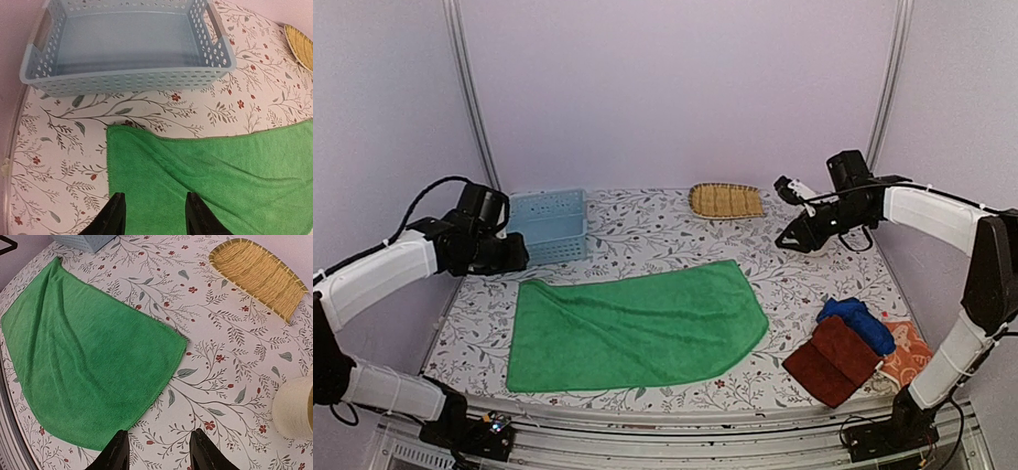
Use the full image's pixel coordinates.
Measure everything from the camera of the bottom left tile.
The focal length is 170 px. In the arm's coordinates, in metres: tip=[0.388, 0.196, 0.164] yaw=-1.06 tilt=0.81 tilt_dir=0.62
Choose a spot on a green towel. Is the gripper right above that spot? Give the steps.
Green towel: pixel (88, 362)
Going straight down, the gripper lands at: (170, 421)
Error right in the picture: about -0.142 m
Error up in the picture: about 0.099 m
Picture right, in the arm's axes = (cos(yaw), sin(yaw)) = (cos(-1.06), sin(-1.06)) = (0.489, -0.872)
Picture up, in the arm's axes = (-sin(yaw), cos(yaw)) = (0.872, 0.489)
Move = error right * picture right + error up * picture up = -0.142 * (0.489, -0.872) + 0.099 * (0.872, 0.489) = (0.017, 0.172) m
Target = tip + move = (0.388, 0.196) + (0.017, 0.172) = (0.405, 0.368) m
Length of the move = sqrt(0.017^2 + 0.172^2) = 0.173 m
Lined up (within 0.02 m)? 0.173 >= 0.02, so no
